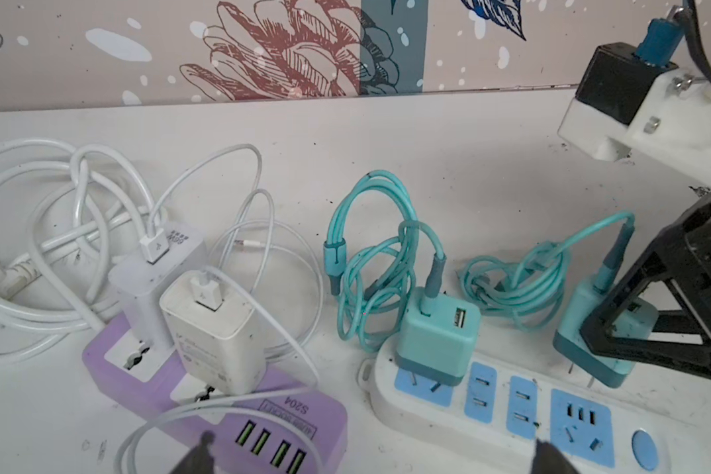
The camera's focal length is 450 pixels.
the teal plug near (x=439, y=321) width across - 4 centimeters.
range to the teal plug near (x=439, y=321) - 24 centimeters.
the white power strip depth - 24 centimeters.
